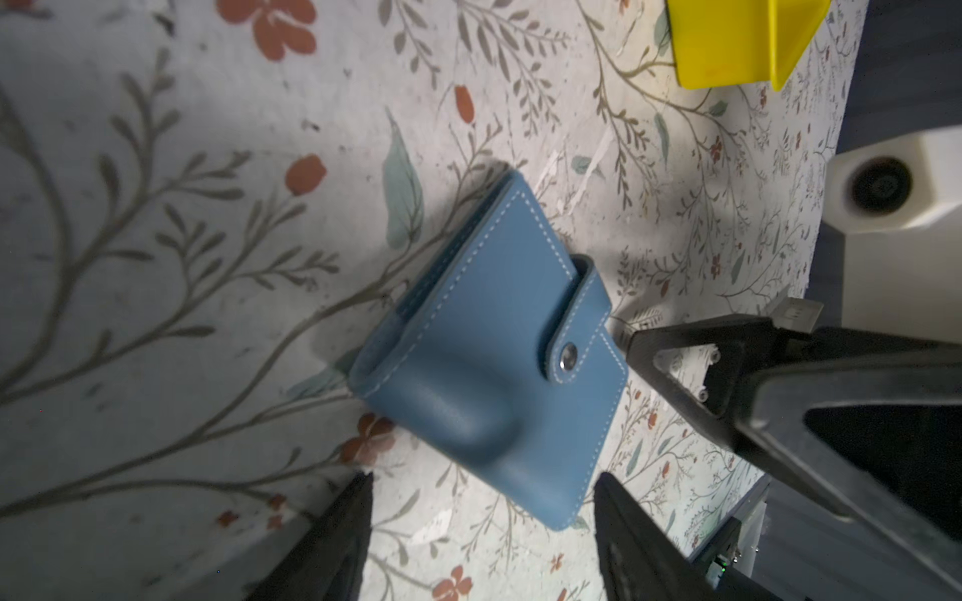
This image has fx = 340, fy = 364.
how far from the card holder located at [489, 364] are the gripper tips right now
Reply in plain English. Distance is 3.4 cm.
Teleop check — nudging the hand 20 cm forward, would it still be short of the yellow tray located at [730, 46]? Answer yes or no. No.
Is the yellow tray positioned to the left or right of the gripper in this frame? Reply in plain English. Confirmed: right.
Does pointing the jaws straight at the yellow tray require an upward or a downward shift in the gripper camera image? Reply in plain English. Shift up.
